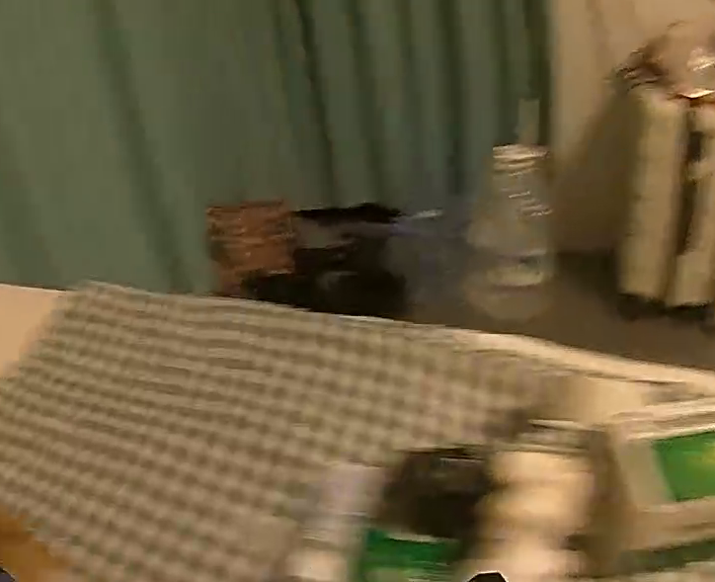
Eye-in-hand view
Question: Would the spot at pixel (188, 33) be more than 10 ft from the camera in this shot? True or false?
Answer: false

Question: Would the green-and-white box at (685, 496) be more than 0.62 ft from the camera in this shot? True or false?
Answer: true

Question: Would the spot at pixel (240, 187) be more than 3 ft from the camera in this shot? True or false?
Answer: true

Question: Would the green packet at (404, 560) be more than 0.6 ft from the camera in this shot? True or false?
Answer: true

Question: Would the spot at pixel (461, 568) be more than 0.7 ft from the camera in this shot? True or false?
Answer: true

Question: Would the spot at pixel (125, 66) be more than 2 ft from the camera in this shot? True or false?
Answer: true

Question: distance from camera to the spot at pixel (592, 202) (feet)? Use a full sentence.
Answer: The camera sees the spot at pixel (592, 202) at a depth of 6 ft.

